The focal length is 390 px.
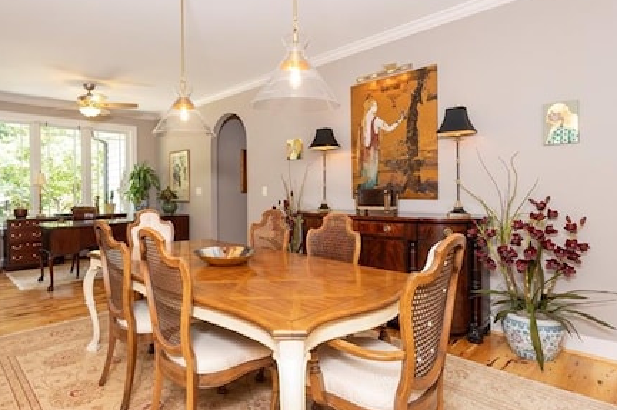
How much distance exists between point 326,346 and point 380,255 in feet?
5.27

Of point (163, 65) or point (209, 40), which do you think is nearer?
point (209, 40)

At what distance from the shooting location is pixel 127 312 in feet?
6.57

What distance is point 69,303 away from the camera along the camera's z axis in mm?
3829

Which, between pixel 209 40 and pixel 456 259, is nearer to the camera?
pixel 456 259

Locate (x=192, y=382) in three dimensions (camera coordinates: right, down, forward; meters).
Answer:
(-0.49, 0.73, 1.60)

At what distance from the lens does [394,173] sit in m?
3.76

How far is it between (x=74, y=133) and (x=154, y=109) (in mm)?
1405

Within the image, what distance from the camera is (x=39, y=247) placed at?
5.43m

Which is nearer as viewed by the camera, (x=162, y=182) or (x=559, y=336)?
(x=559, y=336)

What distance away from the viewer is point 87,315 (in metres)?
3.49

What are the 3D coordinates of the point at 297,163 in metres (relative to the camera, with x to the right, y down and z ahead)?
(-0.15, -0.50, 4.66)

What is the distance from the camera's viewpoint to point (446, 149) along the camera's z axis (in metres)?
3.48

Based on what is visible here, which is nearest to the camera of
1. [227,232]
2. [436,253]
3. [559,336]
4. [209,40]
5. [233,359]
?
[436,253]

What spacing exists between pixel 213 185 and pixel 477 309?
4.20 m

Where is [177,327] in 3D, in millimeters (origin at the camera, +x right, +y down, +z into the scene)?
(-575, 533, 1676)

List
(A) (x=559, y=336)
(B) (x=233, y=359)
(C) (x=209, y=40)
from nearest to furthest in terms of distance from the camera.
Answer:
(B) (x=233, y=359), (A) (x=559, y=336), (C) (x=209, y=40)

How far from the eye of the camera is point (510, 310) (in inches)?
116

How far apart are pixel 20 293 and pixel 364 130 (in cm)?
417

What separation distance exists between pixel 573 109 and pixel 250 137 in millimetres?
3593

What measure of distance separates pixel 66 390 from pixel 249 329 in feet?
4.96

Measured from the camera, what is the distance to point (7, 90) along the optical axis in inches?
207

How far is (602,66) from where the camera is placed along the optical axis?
277 cm
